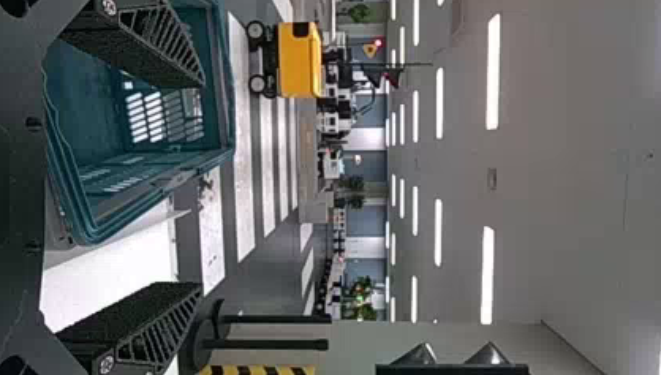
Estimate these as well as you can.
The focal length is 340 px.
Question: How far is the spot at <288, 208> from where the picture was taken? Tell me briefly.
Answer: Close to 5.52 m.

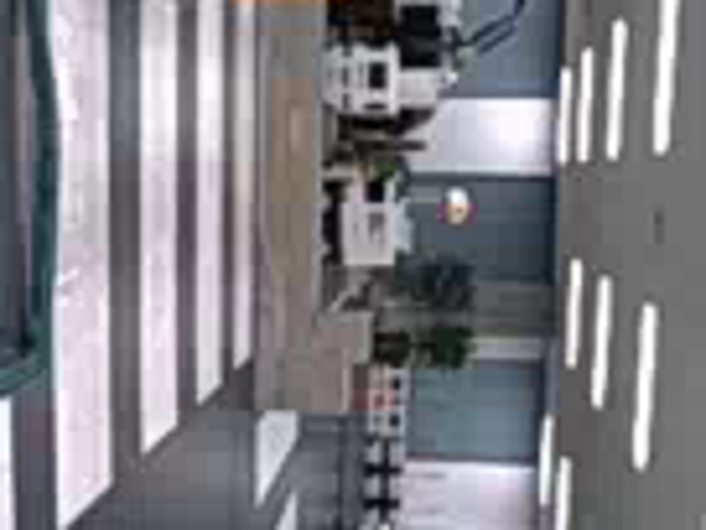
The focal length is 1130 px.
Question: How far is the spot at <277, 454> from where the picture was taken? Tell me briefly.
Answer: Close to 7.65 m.

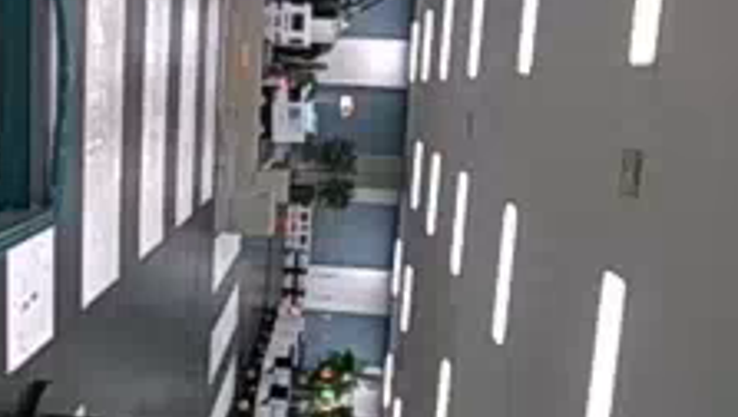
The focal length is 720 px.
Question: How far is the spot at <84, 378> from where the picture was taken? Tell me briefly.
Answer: Close to 3.16 m.

